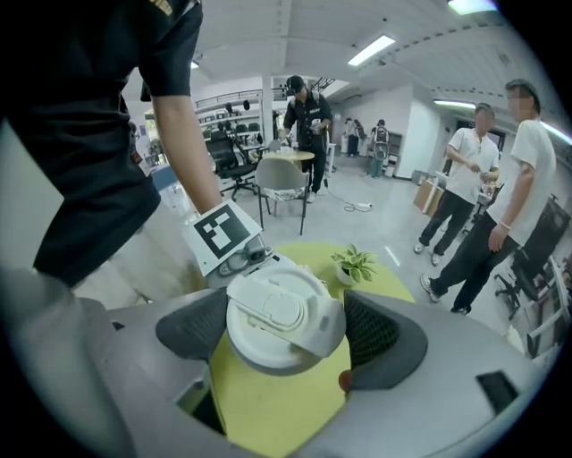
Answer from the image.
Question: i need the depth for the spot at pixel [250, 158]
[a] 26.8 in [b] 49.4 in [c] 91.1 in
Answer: c

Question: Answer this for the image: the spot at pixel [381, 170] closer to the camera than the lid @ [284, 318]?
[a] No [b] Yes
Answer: a

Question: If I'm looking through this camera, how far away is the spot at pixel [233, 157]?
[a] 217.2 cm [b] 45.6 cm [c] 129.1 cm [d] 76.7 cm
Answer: a

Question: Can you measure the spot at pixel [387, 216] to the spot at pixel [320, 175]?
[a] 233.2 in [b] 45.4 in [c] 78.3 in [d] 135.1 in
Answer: b

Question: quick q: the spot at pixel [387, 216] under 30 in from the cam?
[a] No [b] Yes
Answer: a

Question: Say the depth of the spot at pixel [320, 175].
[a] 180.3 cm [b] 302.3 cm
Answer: a

